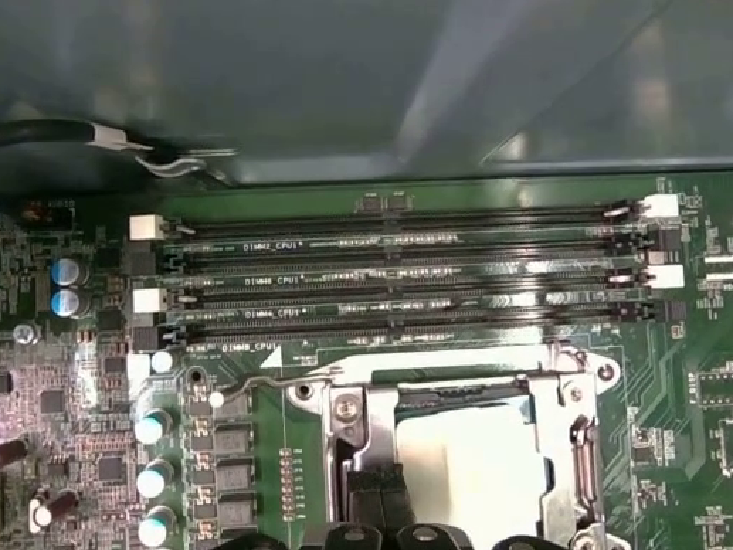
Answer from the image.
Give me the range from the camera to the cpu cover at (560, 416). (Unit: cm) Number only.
17.1

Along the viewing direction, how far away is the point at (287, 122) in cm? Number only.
13.0

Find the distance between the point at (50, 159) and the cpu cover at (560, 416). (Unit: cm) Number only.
15.7

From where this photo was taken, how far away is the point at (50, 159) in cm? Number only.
13.2

